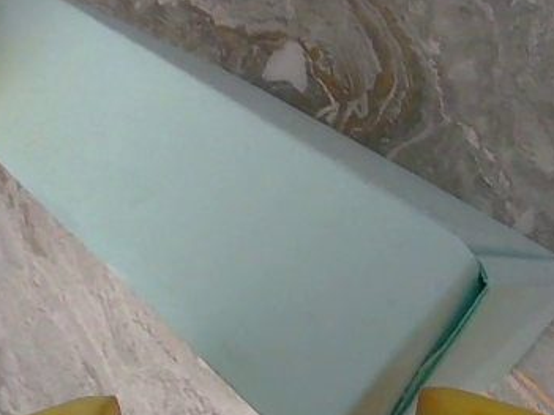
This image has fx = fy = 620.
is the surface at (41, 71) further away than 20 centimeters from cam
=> nope
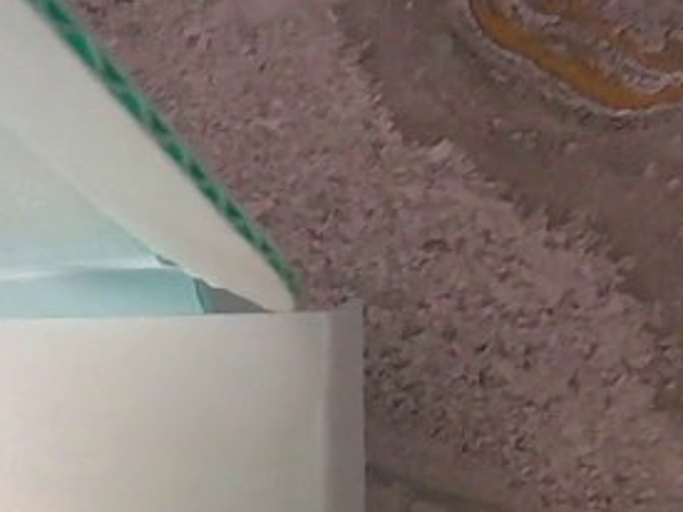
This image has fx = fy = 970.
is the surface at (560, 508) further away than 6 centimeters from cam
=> yep
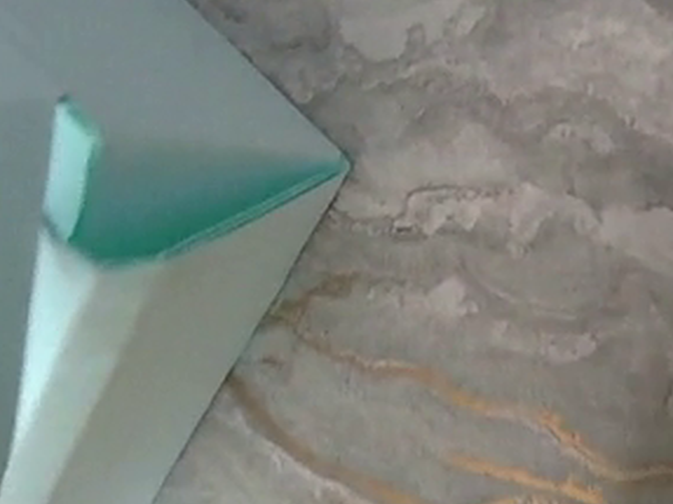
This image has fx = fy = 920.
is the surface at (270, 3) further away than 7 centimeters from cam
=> yep
